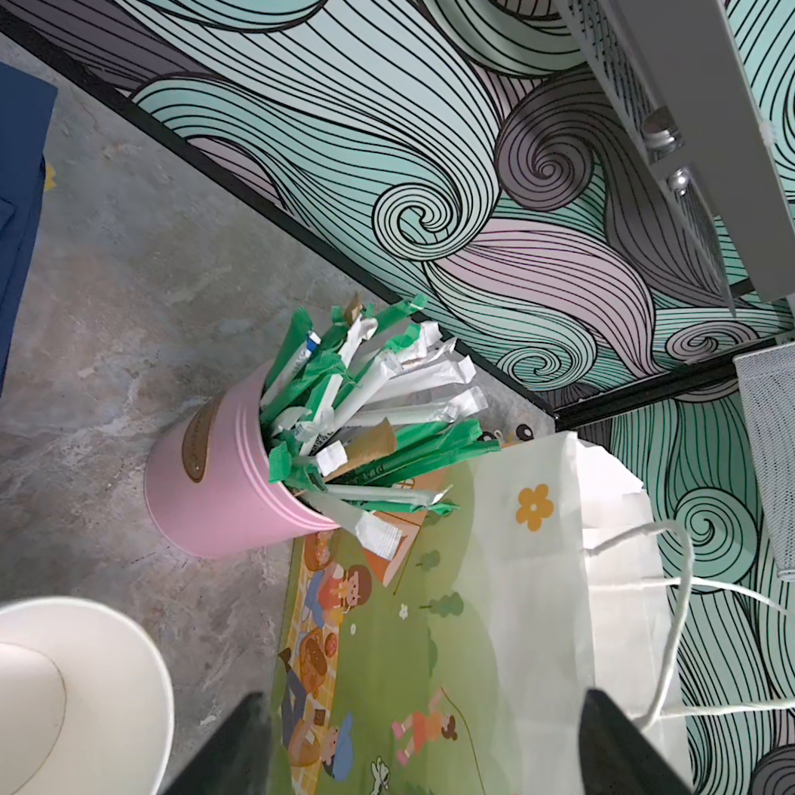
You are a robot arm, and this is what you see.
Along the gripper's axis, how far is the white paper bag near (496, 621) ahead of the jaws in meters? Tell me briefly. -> Around 0.141 m to go.
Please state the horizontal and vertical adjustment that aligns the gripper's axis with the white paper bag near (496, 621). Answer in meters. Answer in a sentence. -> It's 0.041 m right and 0.129 m down.
